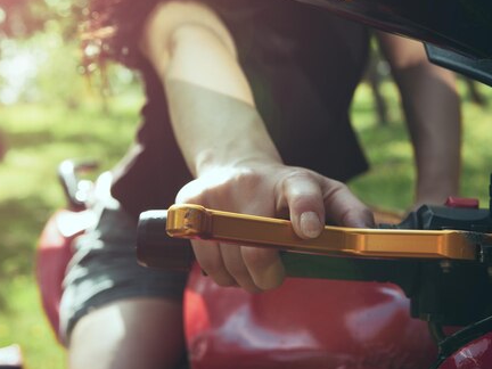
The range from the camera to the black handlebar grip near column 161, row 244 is 605 millimeters.
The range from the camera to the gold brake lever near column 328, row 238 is 561 millimeters.
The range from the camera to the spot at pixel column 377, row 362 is 698 millimeters.
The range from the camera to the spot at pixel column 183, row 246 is 613 millimeters.
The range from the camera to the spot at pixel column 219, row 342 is 736 millimeters.
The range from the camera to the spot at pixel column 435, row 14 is 517 millimeters.
